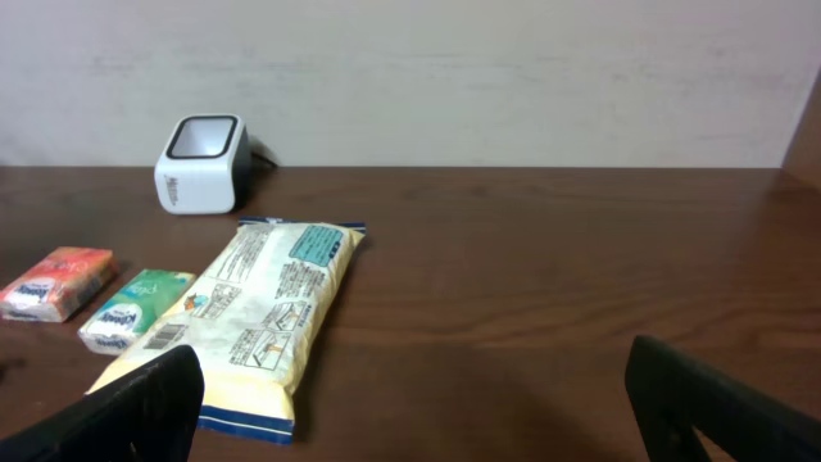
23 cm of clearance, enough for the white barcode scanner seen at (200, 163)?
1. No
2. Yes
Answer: 2
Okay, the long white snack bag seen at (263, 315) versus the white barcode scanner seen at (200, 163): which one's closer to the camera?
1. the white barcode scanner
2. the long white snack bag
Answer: 2
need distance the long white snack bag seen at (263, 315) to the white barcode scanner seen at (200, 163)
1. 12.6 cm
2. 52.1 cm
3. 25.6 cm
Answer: 3
